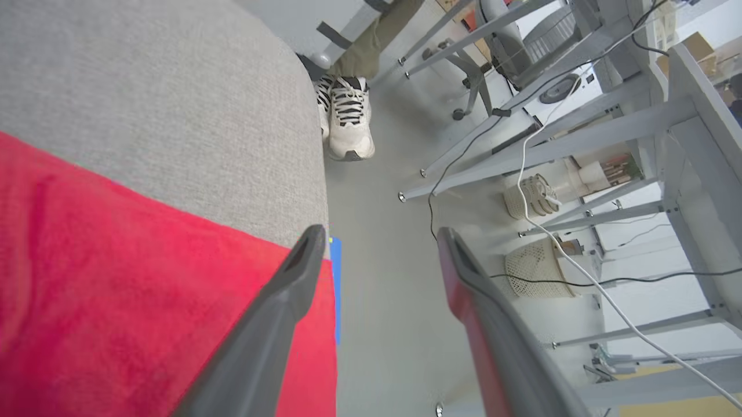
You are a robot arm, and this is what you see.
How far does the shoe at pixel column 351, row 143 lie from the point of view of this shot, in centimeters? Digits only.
68.3
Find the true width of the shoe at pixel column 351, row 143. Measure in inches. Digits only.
3.9
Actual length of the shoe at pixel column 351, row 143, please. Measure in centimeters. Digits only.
19.7
